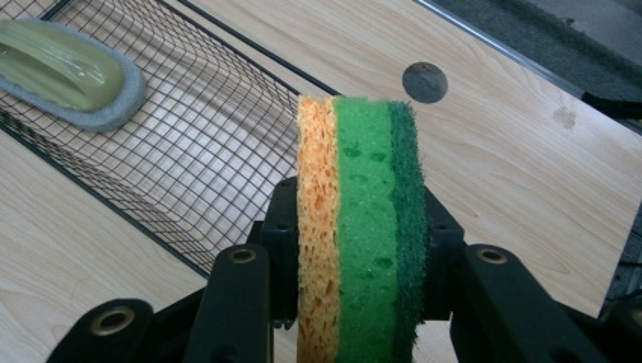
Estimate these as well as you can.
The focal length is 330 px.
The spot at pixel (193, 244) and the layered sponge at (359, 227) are 256mm apart.
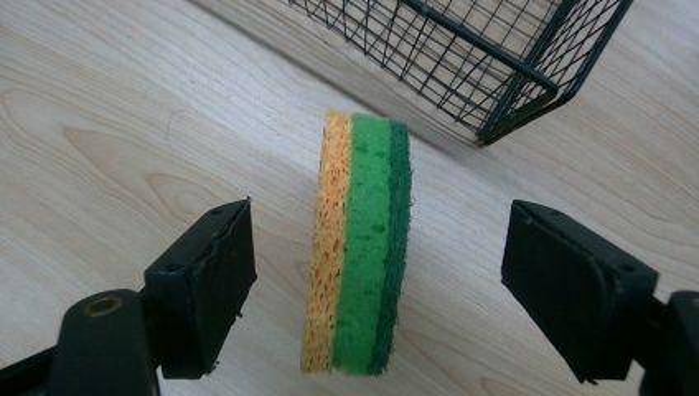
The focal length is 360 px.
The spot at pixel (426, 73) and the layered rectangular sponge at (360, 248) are 141mm apart.
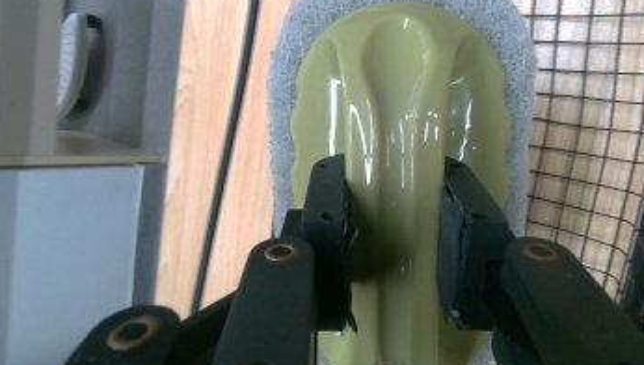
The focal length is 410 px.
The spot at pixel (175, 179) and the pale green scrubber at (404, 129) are 327mm apart.
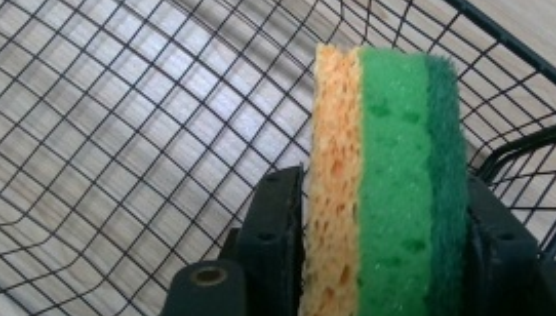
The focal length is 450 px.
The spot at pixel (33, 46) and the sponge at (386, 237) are 181mm apart.
